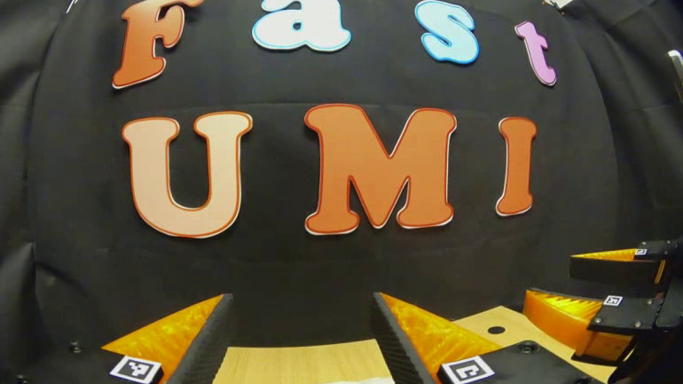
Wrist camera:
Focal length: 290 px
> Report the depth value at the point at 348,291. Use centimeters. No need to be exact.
It's 64 centimeters away.
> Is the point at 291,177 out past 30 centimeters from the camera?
yep
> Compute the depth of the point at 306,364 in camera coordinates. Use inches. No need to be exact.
The camera is 23 inches from the point at 306,364.
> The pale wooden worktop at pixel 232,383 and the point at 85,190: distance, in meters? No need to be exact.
Straight line: 0.62 meters.
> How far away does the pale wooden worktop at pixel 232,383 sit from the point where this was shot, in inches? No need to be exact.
Maybe 19 inches.
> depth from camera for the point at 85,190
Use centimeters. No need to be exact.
Approximately 46 centimeters.
